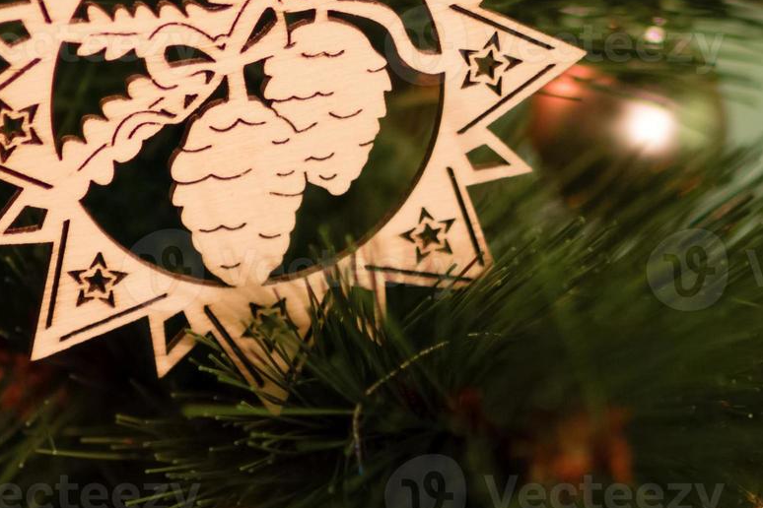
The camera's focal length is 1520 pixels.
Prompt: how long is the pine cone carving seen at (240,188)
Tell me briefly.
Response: Estimated 0.026 meters.

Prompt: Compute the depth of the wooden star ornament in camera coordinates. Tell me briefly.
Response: Approximately 0.222 meters.

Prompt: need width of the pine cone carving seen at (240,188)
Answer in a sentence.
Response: It measures about 0.019 meters.

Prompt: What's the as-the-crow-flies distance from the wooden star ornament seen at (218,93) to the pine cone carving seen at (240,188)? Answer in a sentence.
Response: It comes to 0.016 meters.

